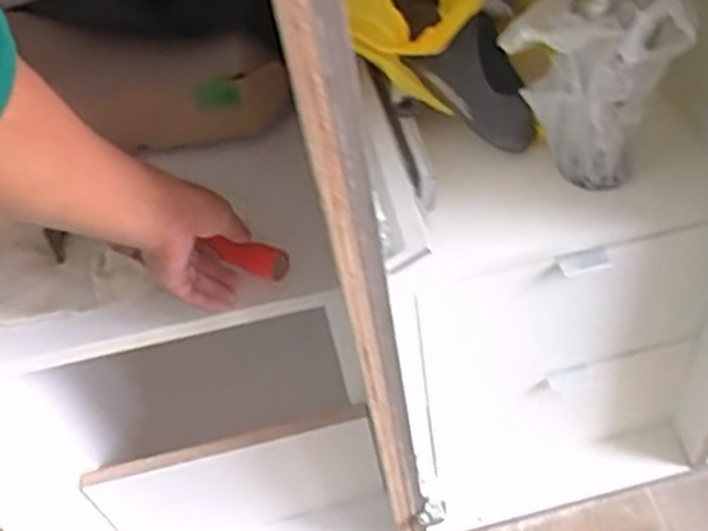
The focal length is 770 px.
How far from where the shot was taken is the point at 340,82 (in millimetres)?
451

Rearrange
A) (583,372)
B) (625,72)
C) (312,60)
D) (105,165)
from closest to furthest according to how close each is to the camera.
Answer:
1. (312,60)
2. (105,165)
3. (625,72)
4. (583,372)

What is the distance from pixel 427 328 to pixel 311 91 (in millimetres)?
384

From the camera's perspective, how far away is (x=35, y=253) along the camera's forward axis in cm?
77.7

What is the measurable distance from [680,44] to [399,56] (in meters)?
0.27

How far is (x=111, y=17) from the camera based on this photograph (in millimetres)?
859

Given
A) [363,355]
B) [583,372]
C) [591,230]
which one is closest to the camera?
[363,355]

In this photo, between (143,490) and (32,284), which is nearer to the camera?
(32,284)

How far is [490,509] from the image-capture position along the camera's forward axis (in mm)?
1011

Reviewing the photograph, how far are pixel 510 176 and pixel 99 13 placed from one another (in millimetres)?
488

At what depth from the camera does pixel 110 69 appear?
2.758 ft

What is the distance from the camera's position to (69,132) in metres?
0.47

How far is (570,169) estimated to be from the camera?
2.443ft

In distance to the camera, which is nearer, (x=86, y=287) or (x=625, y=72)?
(x=625, y=72)

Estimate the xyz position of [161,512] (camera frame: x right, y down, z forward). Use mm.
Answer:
(-237, 306, 991)

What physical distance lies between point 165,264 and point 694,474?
78.0cm

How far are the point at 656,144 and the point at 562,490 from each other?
0.48m

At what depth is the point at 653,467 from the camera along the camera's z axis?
1.02m

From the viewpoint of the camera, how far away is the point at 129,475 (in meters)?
0.91

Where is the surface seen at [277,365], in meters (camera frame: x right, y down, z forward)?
(-0.094, 0.124, 0.977)

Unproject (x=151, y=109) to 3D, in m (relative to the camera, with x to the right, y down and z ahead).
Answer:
(-0.219, -0.170, 0.847)

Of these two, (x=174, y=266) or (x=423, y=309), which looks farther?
(x=423, y=309)

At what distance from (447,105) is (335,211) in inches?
11.95
